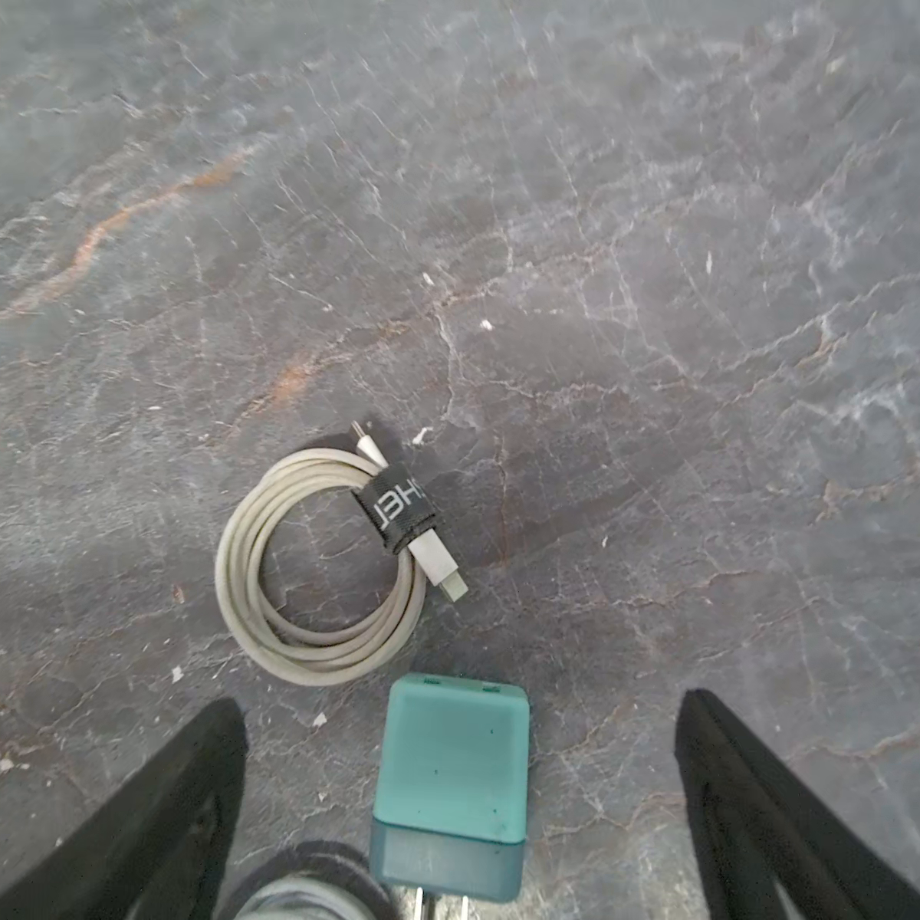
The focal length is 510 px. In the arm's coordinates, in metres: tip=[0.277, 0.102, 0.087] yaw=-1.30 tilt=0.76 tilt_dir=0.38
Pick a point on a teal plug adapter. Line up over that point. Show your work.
Teal plug adapter: at (451, 784)
Going straight down, the gripper lands at: (477, 695)
Error right in the image ≈ -0.007 m
Error up in the image ≈ -0.021 m
Image right, in the arm's axes = (cos(yaw), sin(yaw)) = (cos(-1.30), sin(-1.30)) = (0.267, -0.964)
Image up, in the arm's axes = (-sin(yaw), cos(yaw)) = (0.964, 0.267)
Move = error right · image right + error up · image up = -0.007 · (0.267, -0.964) + (-0.021) · (0.964, 0.267) = (-0.022, 0.001) m
New position = tip + move = (0.277, 0.102) + (-0.022, 0.001) = (0.255, 0.103) m
Length of the move = √((-0.022)² + 0.001²) = 0.022 m
Lined up before the move (within 0.02 m)? 0.022 ≥ 0.02, so no
